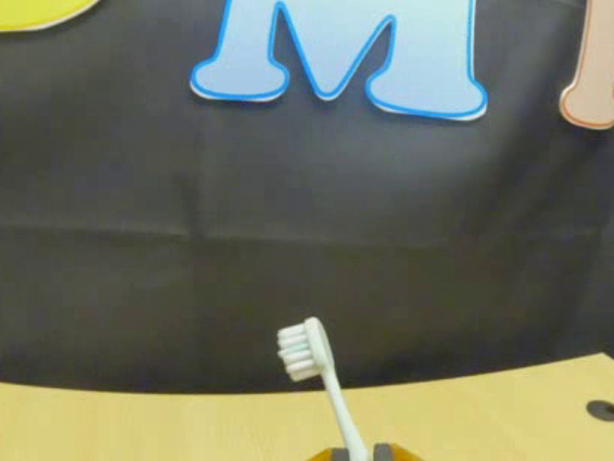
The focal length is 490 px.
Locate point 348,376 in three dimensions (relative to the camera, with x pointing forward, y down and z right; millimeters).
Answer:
(772, 286, 67)

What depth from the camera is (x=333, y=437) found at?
19.71 inches

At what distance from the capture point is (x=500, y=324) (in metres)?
0.82

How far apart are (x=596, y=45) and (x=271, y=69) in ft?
1.93

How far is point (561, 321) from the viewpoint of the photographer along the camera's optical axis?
850 millimetres

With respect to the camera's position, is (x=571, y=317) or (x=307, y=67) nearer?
(x=307, y=67)

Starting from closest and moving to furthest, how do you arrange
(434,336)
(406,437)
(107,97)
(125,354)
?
(406,437) < (107,97) < (125,354) < (434,336)

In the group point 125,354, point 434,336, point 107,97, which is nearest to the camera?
point 107,97

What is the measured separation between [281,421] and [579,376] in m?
0.49

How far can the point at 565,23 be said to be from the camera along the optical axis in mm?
666

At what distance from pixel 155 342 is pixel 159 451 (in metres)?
0.27

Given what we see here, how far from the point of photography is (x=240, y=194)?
665 millimetres

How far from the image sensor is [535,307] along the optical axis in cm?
82.3

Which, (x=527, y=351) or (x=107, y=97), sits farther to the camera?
(x=527, y=351)

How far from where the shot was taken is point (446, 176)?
709mm

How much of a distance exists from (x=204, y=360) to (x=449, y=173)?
0.51m

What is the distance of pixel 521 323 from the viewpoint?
2.713 ft

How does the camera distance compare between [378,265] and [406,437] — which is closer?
[406,437]

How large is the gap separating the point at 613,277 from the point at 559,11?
0.63 m

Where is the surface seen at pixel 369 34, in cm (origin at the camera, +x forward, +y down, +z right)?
(63.8, -32.9, 8.6)

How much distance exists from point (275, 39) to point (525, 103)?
0.42 metres

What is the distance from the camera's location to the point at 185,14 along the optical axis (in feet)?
1.93

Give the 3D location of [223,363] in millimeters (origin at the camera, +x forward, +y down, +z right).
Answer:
(717, 240, -136)
